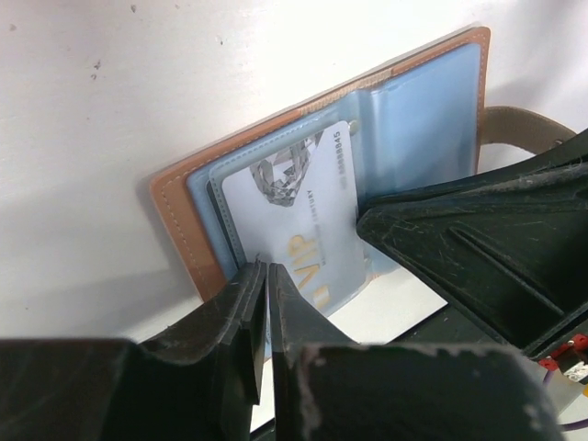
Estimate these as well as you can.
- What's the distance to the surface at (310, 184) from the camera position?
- 14.9 cm from the camera.
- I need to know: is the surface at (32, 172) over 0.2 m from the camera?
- no
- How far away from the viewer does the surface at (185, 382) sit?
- Close to 4.4 cm.
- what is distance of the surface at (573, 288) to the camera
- It's 14.6 cm away.
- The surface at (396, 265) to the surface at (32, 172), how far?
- Estimated: 16.5 cm.
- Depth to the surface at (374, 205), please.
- Looks like 17.0 cm.
